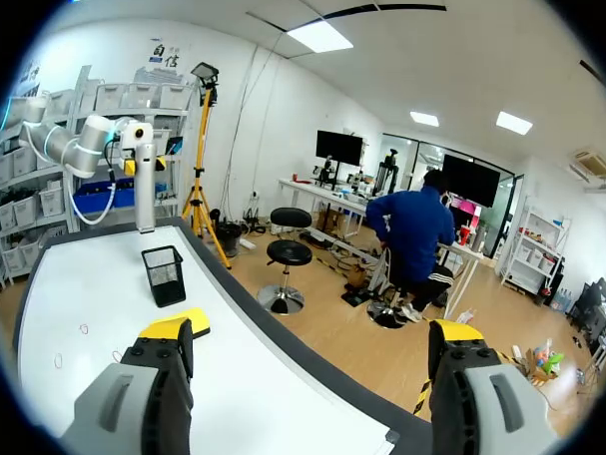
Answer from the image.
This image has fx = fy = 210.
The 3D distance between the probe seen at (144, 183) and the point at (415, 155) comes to 6.05 m.
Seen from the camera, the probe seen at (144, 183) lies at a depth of 0.33 m.
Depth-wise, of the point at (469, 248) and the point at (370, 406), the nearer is the point at (370, 406).
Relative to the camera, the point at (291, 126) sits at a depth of 3.12 m.
